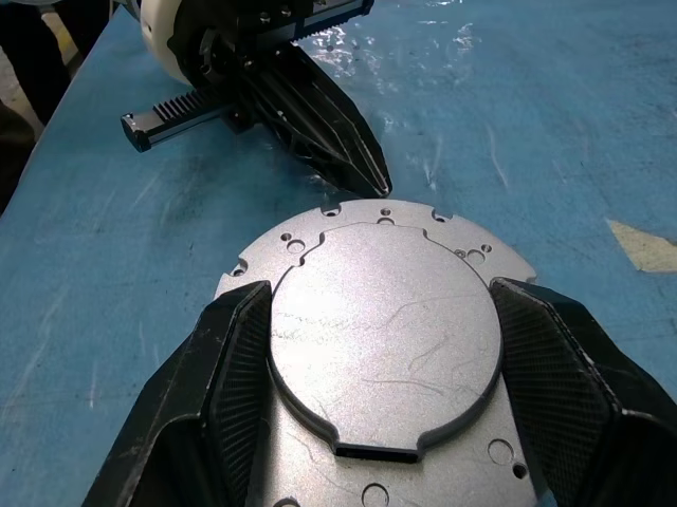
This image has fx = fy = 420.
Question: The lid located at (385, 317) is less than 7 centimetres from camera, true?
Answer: no

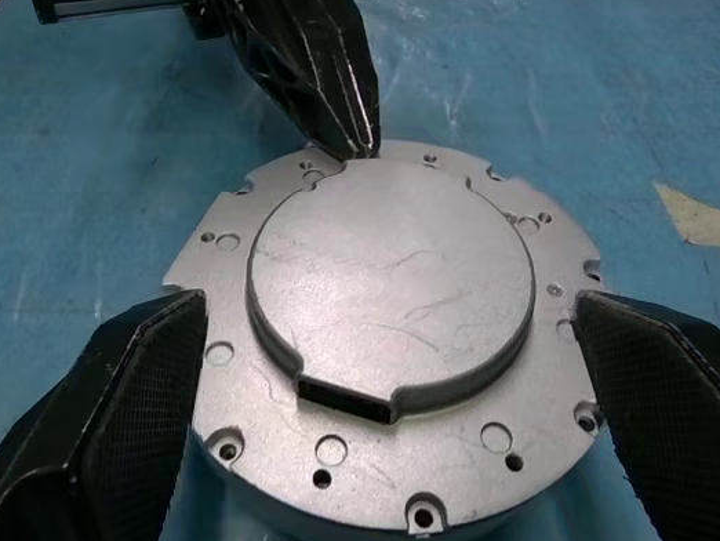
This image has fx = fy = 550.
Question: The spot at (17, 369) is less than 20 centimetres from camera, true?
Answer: yes

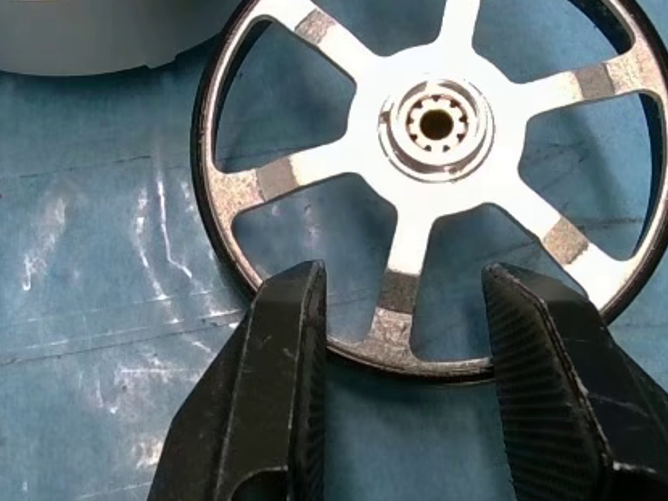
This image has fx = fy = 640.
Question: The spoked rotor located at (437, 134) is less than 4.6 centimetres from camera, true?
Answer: no

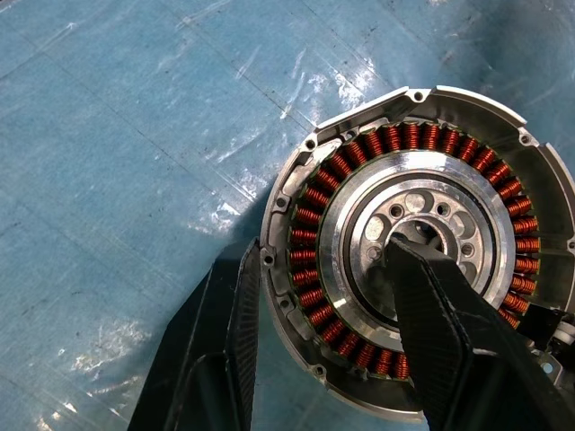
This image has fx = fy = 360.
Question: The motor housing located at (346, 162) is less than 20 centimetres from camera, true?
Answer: yes

